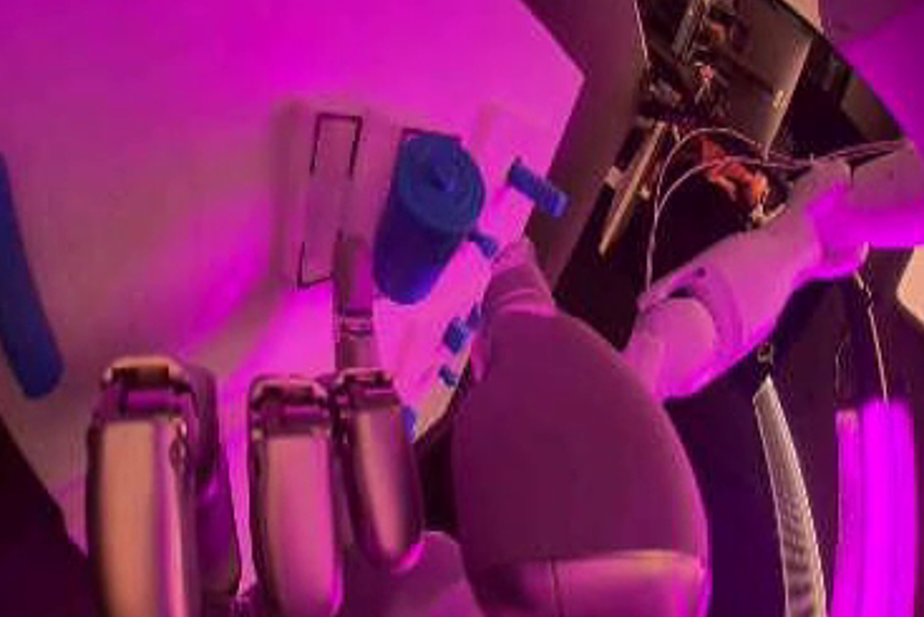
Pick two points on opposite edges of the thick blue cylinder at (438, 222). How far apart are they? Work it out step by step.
True span ≈ 3.3 cm
Edges: (386, 208), (468, 231)
Span in pixels = √((468 − 386)² + (231 − 208)²) = 85 px
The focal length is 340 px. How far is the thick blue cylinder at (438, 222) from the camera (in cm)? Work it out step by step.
Depth = focal length × true span ÷ span in pixels = 340 × 3.3 ÷ 85 = 13.2 cm
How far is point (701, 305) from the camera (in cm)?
30.6
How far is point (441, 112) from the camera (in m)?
0.15
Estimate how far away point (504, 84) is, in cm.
17.2
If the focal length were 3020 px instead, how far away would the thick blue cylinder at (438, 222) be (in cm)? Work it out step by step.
Depth = focal length × true span ÷ span in pixels = 3020 × 3.3 ÷ 85 = 117.2 cm
